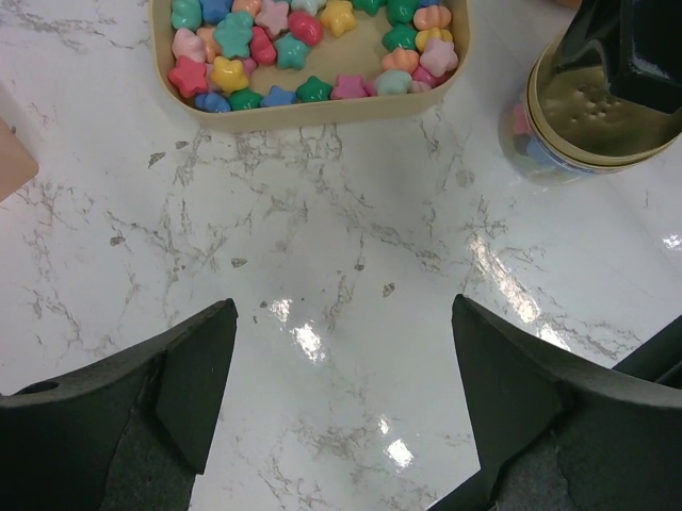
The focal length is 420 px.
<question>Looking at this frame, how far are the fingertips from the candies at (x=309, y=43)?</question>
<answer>19.9 cm</answer>
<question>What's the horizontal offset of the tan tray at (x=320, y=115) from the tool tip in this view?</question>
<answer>left by 1.5 cm</answer>
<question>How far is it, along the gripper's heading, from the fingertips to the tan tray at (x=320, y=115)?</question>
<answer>15.6 cm</answer>
